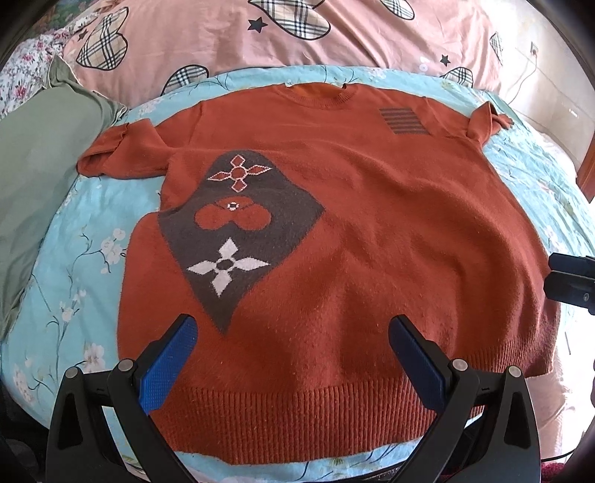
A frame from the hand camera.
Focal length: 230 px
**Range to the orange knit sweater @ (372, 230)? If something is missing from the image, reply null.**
21.9 cm.

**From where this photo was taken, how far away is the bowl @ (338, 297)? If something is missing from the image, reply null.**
null

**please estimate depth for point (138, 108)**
42.4 cm.

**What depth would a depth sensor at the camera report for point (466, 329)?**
14.7 cm.

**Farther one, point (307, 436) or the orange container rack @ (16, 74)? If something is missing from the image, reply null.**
null

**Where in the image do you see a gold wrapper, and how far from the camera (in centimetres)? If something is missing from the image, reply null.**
null

